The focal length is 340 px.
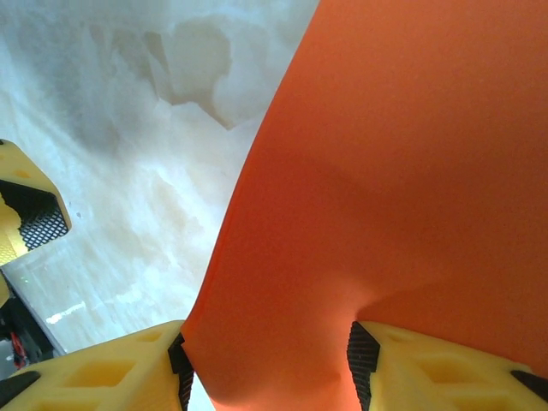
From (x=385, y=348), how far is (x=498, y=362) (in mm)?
21

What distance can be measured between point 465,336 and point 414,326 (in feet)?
0.035

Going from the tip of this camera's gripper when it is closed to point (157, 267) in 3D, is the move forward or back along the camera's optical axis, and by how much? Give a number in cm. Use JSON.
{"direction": "forward", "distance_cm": 5.8}

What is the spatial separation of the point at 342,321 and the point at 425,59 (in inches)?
2.55

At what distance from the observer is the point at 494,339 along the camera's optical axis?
0.070 m

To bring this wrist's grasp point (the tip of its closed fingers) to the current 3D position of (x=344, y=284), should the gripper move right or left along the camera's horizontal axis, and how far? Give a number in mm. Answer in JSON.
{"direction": "right", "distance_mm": 17}

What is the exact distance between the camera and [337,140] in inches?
3.02

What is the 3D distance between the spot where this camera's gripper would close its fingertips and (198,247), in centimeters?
5.0

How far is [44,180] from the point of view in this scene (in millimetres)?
104

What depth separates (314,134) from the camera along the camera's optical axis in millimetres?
79

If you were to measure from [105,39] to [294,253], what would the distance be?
109 mm

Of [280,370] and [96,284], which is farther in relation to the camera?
[96,284]

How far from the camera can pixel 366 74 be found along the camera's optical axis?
0.070 m

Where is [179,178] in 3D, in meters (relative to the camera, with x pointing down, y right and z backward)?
(-0.011, -0.034, -0.122)

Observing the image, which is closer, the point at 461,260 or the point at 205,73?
the point at 461,260

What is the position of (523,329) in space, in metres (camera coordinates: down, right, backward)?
(0.024, 0.050, -0.067)

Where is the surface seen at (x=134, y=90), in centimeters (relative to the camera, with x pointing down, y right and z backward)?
(-4.4, -5.1, -12.3)

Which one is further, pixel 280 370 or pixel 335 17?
pixel 280 370

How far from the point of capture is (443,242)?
0.071 meters

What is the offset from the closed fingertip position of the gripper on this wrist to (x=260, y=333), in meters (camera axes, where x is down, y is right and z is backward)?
(0.000, -0.004, -0.001)

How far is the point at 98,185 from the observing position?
16.4 centimetres

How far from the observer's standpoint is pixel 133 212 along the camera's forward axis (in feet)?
0.495

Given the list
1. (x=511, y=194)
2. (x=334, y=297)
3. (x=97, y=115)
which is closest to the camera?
(x=511, y=194)

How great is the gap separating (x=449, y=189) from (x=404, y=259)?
0.062 ft

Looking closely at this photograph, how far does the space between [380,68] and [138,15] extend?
3.42 inches

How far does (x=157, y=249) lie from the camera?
14.7 centimetres

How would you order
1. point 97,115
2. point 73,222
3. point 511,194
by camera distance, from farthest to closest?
point 73,222 → point 97,115 → point 511,194
